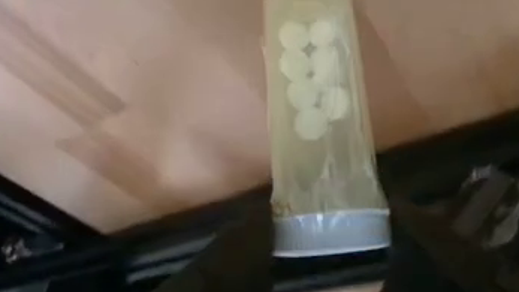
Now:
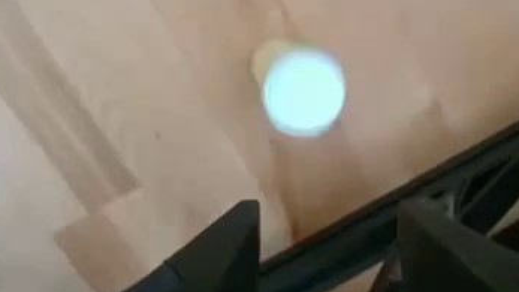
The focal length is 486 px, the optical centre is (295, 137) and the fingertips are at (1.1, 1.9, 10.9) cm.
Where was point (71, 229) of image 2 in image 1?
[74, 141]
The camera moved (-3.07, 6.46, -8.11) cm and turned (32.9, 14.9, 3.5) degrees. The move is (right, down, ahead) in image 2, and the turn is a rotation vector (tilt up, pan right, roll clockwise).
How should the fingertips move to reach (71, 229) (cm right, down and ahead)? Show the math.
Match in image 1: (74, 141)
Lens distortion: small
With the camera's turn undone = (74, 141) rotated by (-32.9, -14.9, -3.5) degrees = (-176, 523)
Shift in y = 523 - 229 = 294 px
Pixels from centre = 523 - 137 = 386 px
Depth = (focal length * move down - pixels from centre * move ahead) / shift = (486 * 6.46 - 386 * (-8.11)) / 294 = (3139.56 - (-3130.46)) / 294 = 6270.02 / 294 = 21.3 cm
Right of the camera = (x - centre x) * depth / focal length = (71 - 295) * 21.3 / 486 = -9.8 cm
Down from the camera = (y - centre y) * depth / focal length = (229 - 137) * 21.3 / 486 = 4.0 cm
Offset = (right, down, depth) - fingertips = (-9.8, 4.0, 21.3) - (1.1, 1.9, 10.9) = (-10.9, 2.1, 10.4) cm
Is that point where the fingertips would close? no
